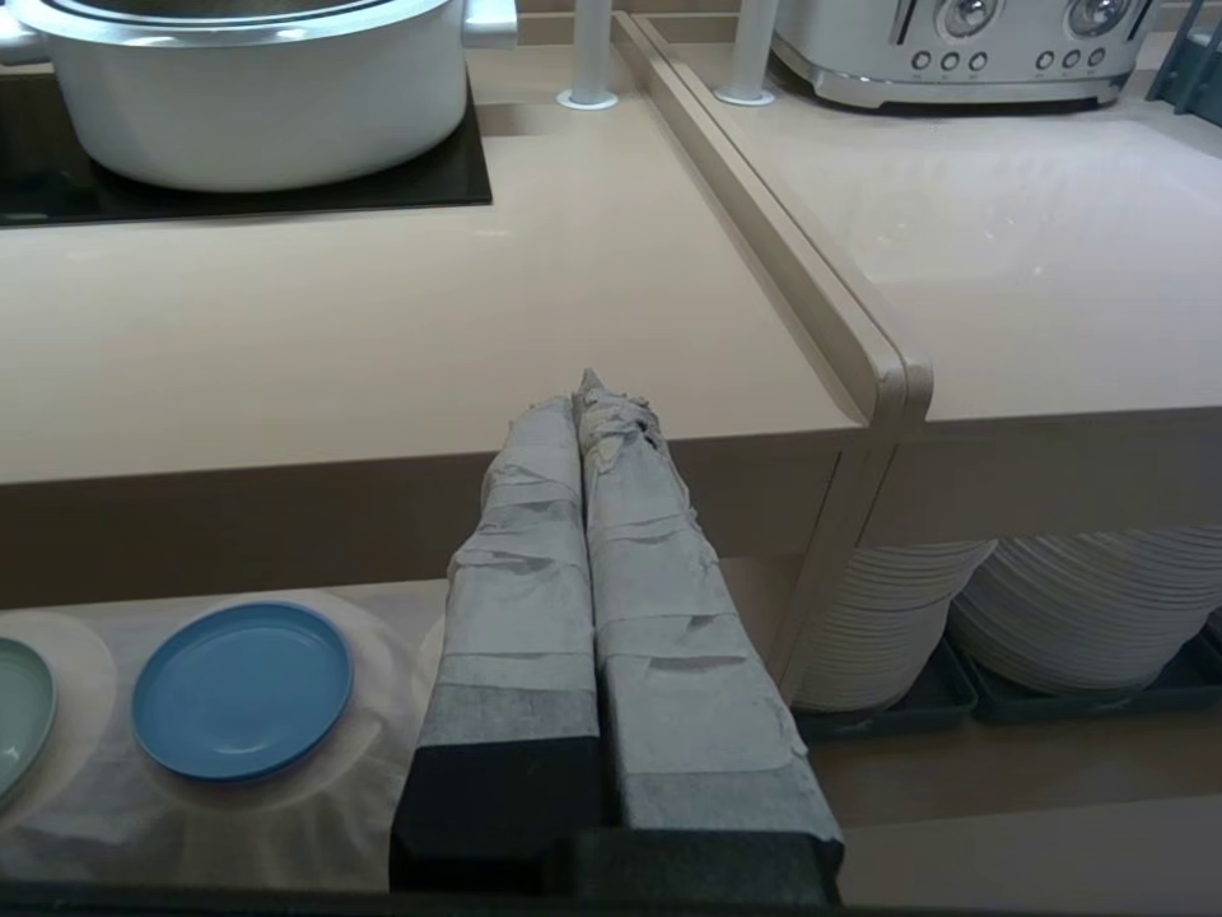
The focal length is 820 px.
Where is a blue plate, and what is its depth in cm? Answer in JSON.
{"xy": [243, 689], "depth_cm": 74.1}
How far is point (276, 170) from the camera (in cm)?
56.2
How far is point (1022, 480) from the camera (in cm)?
43.0
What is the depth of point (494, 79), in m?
0.78
